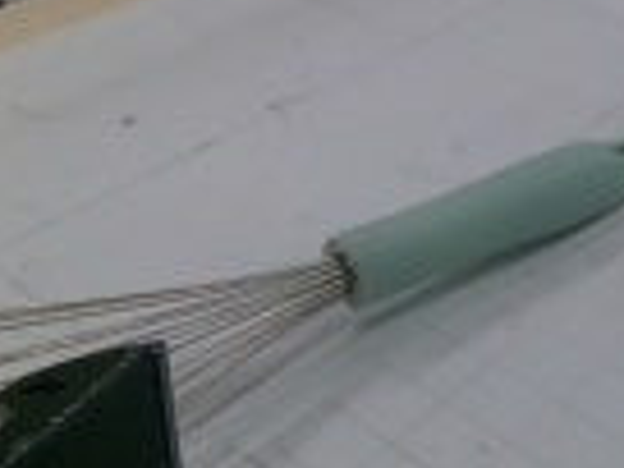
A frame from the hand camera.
farther one between the whisk at pixel <488, 222> and the spot at <181, 107> ... The spot at <181, 107>.
the spot at <488, 456> or the spot at <300, 98> in front ... The spot at <488, 456>.
depth at the spot at <66, 213> ... 36.2 centimetres.
